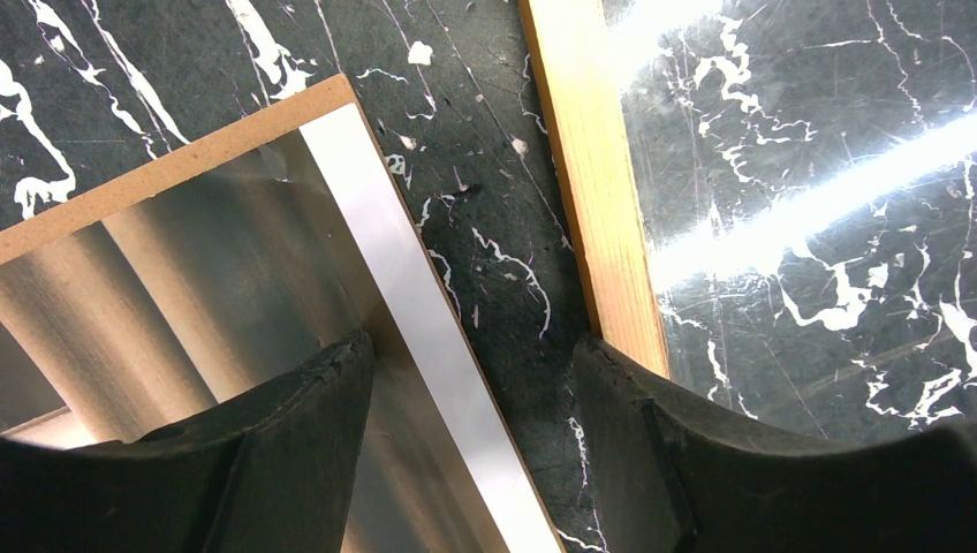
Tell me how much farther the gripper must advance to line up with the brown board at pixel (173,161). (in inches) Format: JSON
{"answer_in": 1.2}
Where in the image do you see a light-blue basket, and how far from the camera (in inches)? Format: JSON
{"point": null, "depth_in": null}
